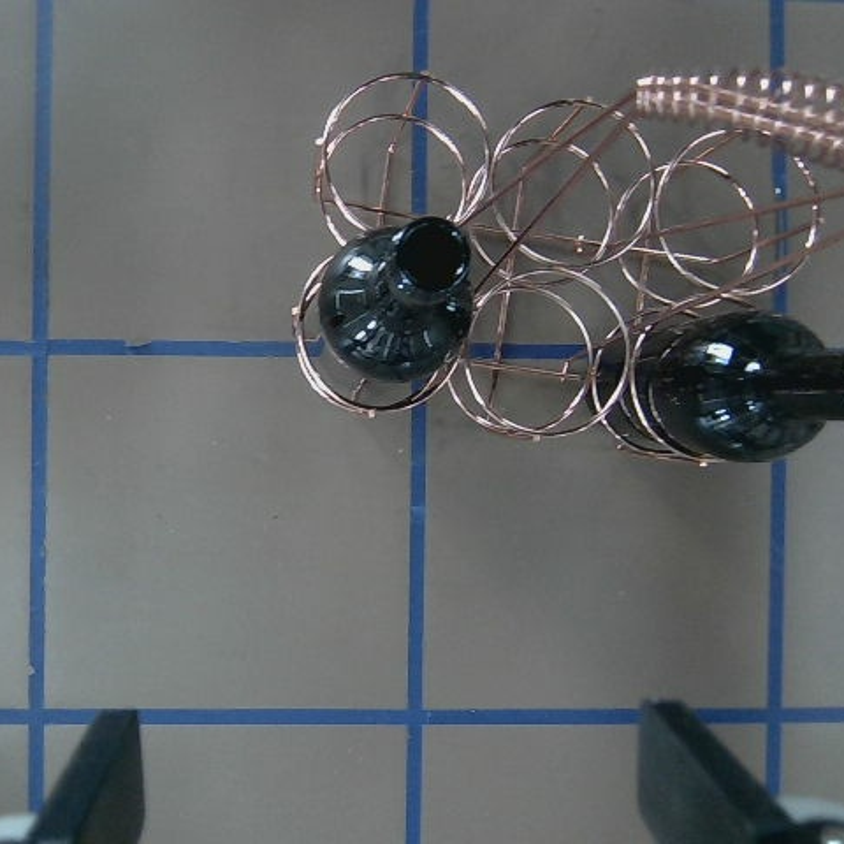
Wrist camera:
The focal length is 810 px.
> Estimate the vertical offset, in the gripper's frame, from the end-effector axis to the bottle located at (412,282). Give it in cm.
You'd move 9.5 cm up.
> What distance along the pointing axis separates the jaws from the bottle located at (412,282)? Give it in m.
About 0.123 m.
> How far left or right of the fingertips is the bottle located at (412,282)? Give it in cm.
About 1.7 cm to the right.
